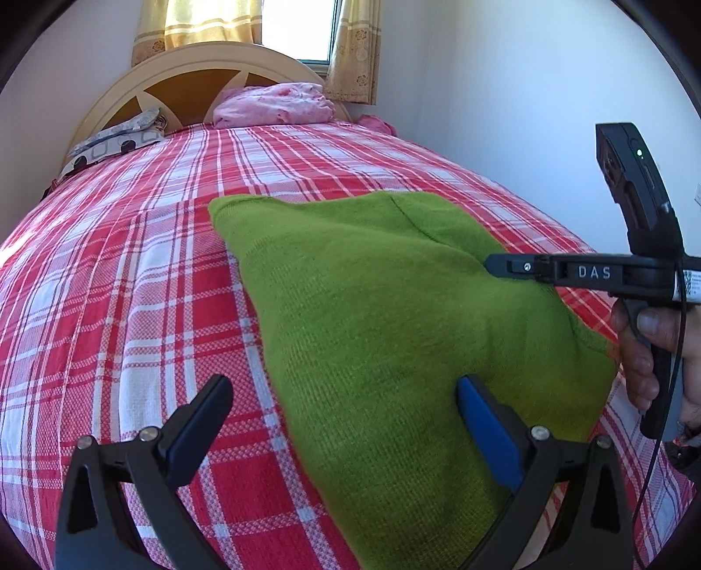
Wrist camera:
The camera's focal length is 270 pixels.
[request] Estimate the camera's range to the plaid bed @ 132,307.
[reply] About 16.9 centimeters.
[request] Is the green knit garment @ 373,307 more than 9.1 centimeters from where the picture was taken? True or false?
[reply] true
[request] Would you say the spot at pixel 461,383 or the spot at pixel 225,268 is farther from the camera?
[reply] The farther one is the spot at pixel 225,268.
[request] If I'm looking through this camera, how far away is the spot at pixel 285,94?
[reply] It's 95.3 centimeters away.
[request] From where this photo was taken, how far away is the spot at pixel 295,482?
[reply] Somewhere near 10.1 centimeters.
[request] Is the spot at pixel 136,279 more than 40 centimeters from where the picture was taken? True or false?
[reply] false
[request] Which is the more faraway one, the spot at pixel 338,116 or the spot at pixel 320,378?
[reply] I'd go with the spot at pixel 338,116.
[request] How far does the plaid bed @ 132,307 sit from the green knit garment @ 373,307?
[reply] 19.0 centimeters or so.
